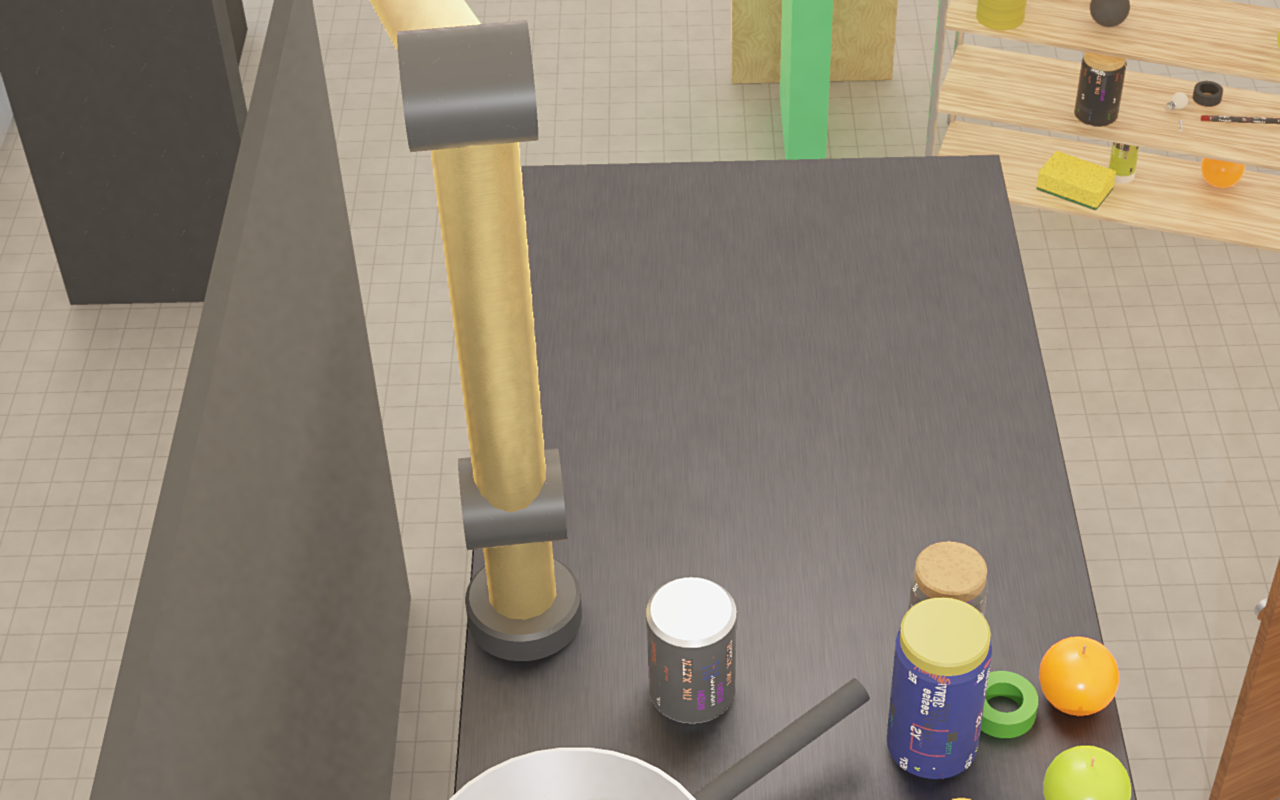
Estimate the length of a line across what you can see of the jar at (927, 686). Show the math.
Actual span ≈ 7.3 cm
Edge pixels: (892, 683), (985, 692)
Span in the image = sqrt((985 - 892)^2 + (692 - 683)^2) = 93 px
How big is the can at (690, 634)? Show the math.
Actual span ≈ 12.5 cm
Edge pixels: (690, 578), (690, 722)
Span in the image = 722 - 578 = 144 px
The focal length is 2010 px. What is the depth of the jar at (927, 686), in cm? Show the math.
Depth = focal length * actual span / span in the image = 2010 * 7.3 / 93 = 157.8 cm
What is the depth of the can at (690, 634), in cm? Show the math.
Depth = focal length * actual span / span in the image = 2010 * 12.5 / 144 = 174.5 cm
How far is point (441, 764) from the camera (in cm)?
260.1
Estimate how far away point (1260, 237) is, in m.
3.297
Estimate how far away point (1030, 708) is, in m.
1.683
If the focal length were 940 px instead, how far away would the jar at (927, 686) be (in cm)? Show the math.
Depth = focal length * actual span / span in the image = 940 * 7.3 / 93 = 73.8 cm
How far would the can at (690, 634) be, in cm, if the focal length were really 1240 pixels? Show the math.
Depth = focal length * actual span / span in the image = 1240 * 12.5 / 144 = 107.6 cm
